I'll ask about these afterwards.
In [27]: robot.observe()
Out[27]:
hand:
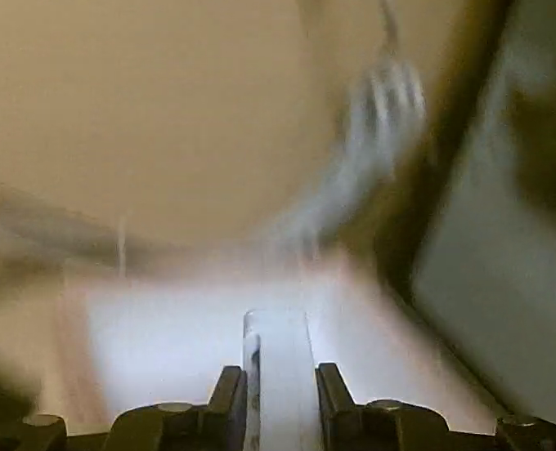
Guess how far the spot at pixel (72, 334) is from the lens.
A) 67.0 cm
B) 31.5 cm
B
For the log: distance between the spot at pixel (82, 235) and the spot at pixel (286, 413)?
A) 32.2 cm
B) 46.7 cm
A
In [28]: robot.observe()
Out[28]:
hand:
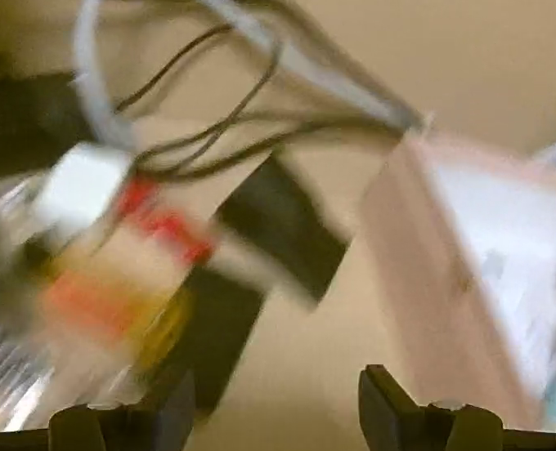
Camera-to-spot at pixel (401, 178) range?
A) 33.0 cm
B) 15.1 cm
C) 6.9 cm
A
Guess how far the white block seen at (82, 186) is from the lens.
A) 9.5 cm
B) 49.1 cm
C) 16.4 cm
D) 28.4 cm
D
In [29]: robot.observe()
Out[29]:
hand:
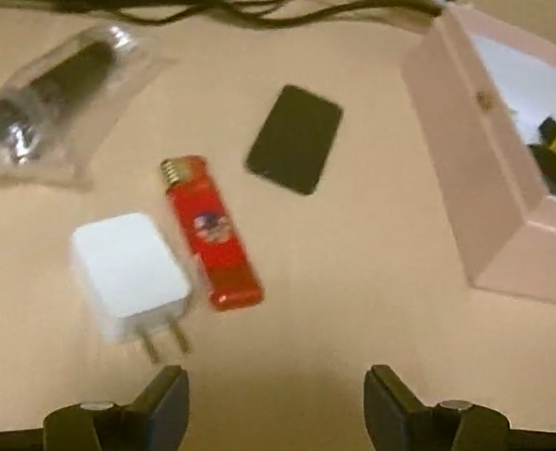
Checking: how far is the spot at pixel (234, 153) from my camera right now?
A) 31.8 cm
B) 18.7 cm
A
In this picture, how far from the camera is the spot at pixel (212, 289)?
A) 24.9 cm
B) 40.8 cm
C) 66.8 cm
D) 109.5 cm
A
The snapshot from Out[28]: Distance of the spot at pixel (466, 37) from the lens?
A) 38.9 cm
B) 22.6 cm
A
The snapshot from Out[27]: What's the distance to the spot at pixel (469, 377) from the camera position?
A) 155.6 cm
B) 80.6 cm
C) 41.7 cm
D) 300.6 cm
C
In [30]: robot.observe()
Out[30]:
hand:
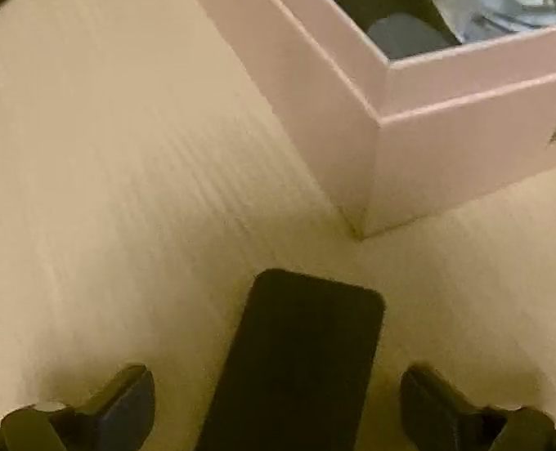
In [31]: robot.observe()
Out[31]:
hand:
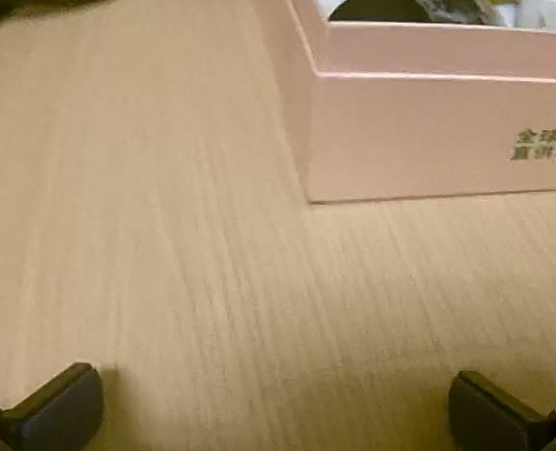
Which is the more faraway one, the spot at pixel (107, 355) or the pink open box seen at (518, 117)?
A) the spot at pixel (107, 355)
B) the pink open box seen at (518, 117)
B
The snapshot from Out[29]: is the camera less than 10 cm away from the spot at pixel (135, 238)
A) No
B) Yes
A
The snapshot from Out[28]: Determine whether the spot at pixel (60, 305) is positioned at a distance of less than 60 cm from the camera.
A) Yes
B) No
A
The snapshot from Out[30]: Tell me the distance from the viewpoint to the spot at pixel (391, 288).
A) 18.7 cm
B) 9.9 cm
A
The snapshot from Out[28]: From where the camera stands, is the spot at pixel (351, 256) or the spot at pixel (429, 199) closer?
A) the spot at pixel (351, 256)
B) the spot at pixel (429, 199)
B
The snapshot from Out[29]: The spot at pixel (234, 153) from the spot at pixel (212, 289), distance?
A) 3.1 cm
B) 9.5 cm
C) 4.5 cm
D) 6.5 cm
B
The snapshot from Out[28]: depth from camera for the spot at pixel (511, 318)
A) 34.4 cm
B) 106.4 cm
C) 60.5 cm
A
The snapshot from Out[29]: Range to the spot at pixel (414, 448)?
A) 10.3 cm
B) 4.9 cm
A
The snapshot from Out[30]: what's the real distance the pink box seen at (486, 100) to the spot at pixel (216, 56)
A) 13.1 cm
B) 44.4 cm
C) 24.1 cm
A
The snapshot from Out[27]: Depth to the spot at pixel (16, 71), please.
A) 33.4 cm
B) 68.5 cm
A
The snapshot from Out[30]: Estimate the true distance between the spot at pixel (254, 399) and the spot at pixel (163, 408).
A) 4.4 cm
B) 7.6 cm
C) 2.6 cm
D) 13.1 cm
C
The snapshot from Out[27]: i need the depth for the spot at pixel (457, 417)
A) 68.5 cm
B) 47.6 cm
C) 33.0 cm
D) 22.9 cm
C
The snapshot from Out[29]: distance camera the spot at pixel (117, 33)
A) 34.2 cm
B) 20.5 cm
A
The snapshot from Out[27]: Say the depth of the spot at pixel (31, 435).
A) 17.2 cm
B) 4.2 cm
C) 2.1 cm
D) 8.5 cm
D
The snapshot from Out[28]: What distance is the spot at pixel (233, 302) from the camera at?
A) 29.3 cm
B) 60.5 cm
A
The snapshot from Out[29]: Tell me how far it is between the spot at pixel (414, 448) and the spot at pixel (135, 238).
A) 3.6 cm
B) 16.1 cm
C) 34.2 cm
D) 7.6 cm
B
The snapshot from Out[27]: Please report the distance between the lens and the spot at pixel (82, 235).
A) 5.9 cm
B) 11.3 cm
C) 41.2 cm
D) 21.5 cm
C
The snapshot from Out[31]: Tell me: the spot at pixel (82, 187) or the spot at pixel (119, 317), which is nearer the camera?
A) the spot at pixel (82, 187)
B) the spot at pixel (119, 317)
B
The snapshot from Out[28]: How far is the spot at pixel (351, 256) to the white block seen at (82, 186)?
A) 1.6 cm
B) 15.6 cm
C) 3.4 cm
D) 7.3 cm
B
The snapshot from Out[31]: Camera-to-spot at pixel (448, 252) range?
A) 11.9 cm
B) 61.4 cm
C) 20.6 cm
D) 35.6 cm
C
